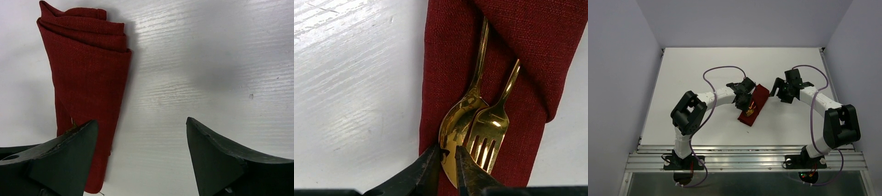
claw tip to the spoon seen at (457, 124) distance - 0.020 meters.
